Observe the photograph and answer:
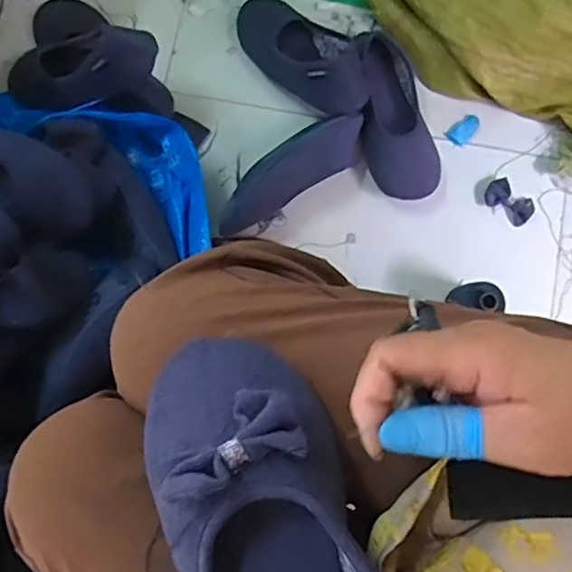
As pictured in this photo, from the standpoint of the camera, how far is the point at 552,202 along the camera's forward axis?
33.90 inches

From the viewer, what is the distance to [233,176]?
874 mm

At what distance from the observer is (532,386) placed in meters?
0.242

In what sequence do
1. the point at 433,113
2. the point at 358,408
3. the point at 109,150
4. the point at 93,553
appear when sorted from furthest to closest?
the point at 433,113
the point at 109,150
the point at 93,553
the point at 358,408

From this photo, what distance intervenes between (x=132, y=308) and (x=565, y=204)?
2.315 ft

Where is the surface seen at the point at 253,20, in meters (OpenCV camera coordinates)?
(-0.049, -0.402, 0.906)

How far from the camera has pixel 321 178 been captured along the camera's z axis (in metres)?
0.818

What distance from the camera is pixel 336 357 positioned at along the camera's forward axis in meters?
0.344

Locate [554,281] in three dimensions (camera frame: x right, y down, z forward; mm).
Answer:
(377, -6, 841)

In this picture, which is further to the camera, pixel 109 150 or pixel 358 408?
pixel 109 150

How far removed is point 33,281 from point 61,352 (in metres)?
0.116

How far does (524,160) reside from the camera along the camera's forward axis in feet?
2.908

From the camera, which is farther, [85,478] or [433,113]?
[433,113]

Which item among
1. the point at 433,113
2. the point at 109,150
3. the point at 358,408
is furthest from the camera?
the point at 433,113

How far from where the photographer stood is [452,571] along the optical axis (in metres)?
0.302

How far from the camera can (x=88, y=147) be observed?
775mm

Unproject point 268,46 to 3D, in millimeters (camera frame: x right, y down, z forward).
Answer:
(-26, -349, 872)

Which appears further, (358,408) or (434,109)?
(434,109)

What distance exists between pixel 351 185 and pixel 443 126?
0.167 meters

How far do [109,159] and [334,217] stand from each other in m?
0.316

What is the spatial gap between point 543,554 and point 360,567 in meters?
0.085

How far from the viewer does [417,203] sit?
2.803 ft

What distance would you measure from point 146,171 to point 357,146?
0.306 meters
